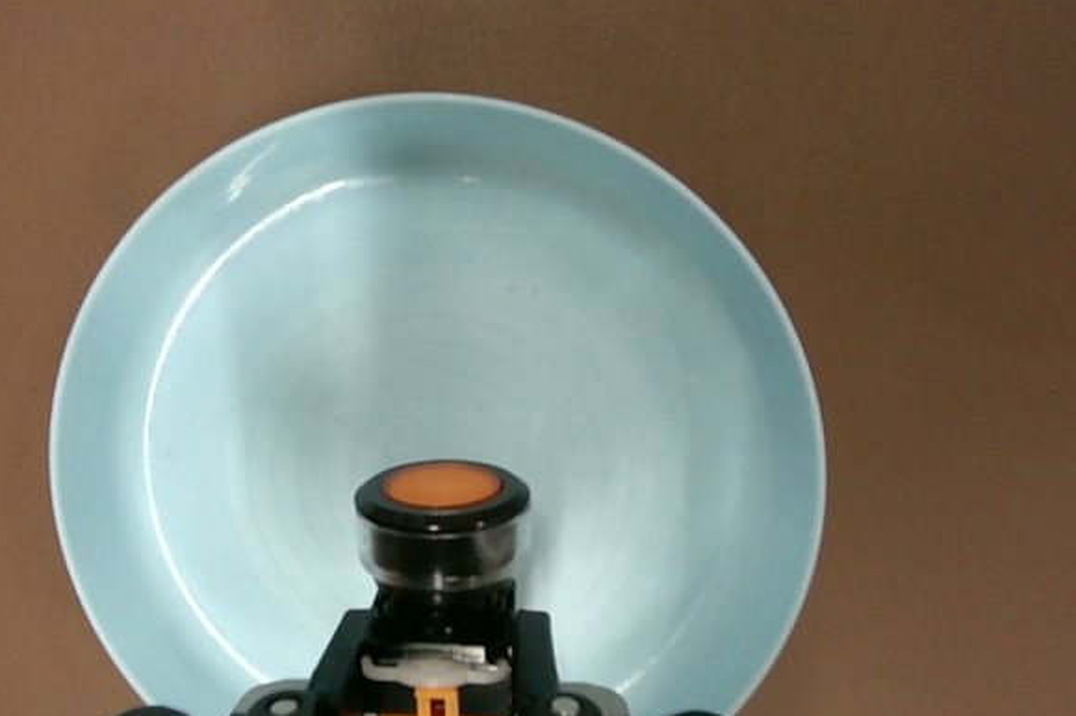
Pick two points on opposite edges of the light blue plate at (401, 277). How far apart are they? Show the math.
Physical size ≈ 17.8 cm
Opposite edges: (54, 409), (817, 412)
Size in pixels = √((817 − 54)² + (412 − 409)²) = 763 px
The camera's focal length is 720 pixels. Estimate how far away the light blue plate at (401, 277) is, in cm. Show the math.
Distance = focal length × physical size / size in pixels = 720 × 17.8 / 763 = 16.8 cm
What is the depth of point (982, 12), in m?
0.162
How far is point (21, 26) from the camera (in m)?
0.171
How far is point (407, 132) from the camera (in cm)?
16.2
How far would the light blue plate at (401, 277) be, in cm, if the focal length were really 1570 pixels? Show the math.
Distance = focal length × physical size / size in pixels = 1570 × 17.8 / 763 = 36.6 cm
